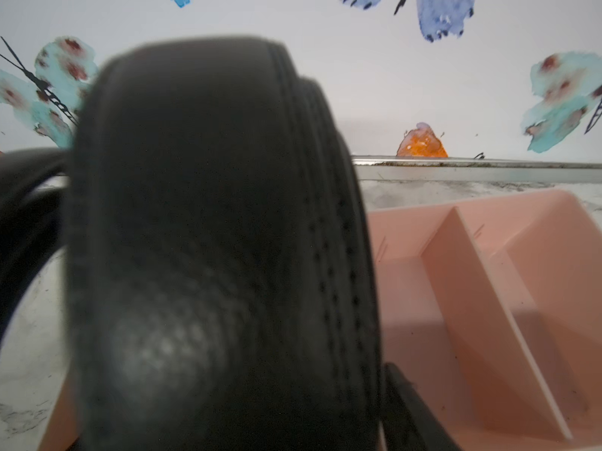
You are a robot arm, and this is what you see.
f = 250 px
Compare the spot at pixel column 397, row 133 with the spot at pixel column 479, row 81: which one is closer to the camera?
[A] the spot at pixel column 479, row 81 [B] the spot at pixel column 397, row 133
-> [A]
Where along the depth axis is the spot at pixel column 486, row 284, counting from the camera?
[A] 648 millimetres [B] 1406 millimetres [C] 137 millimetres [D] 298 millimetres
-> [C]
What is the distance between the camera and the spot at pixel column 338, row 100?
[A] 254 millimetres [B] 459 millimetres
-> [A]
What's the camera depth reading for the spot at pixel column 49, row 91?
[A] 271 millimetres [B] 524 millimetres
-> [A]
Estimate how far from the lens the spot at pixel column 584, row 80 is.
[A] 218 millimetres [B] 446 millimetres
-> [A]
distance from the spot at pixel column 32, row 100 to the spot at pixel column 479, row 81?
[A] 312 millimetres [B] 452 millimetres [C] 656 millimetres
-> [B]
depth of the spot at pixel column 32, row 100
[A] 280 millimetres [B] 104 millimetres [C] 458 millimetres [D] 171 millimetres
-> [A]
